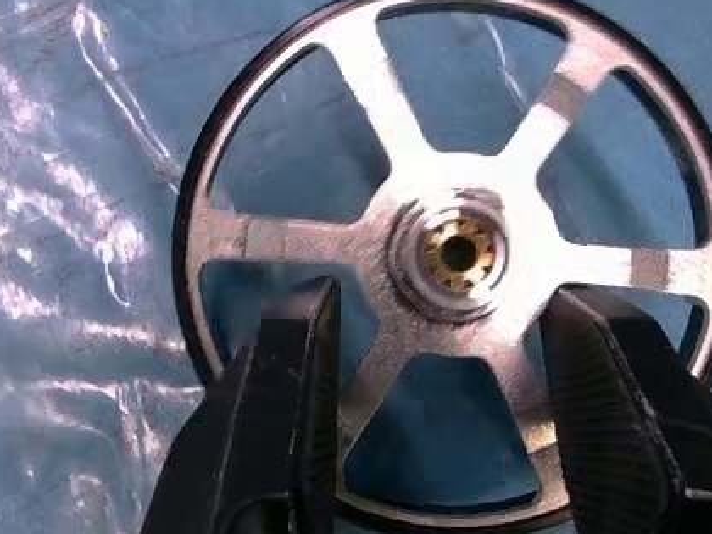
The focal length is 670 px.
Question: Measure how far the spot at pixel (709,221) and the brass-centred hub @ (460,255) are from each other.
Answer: 36 mm

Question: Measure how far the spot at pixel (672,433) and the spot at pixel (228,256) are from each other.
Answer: 60 mm

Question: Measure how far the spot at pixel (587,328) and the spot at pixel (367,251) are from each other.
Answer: 31 mm

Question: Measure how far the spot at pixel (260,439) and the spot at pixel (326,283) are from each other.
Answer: 29 mm

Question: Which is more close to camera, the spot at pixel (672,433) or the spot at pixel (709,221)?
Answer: the spot at pixel (672,433)

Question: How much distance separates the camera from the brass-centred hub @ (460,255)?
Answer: 92 mm

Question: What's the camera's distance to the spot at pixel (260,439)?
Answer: 66 mm

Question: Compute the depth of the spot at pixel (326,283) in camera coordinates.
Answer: 91 mm

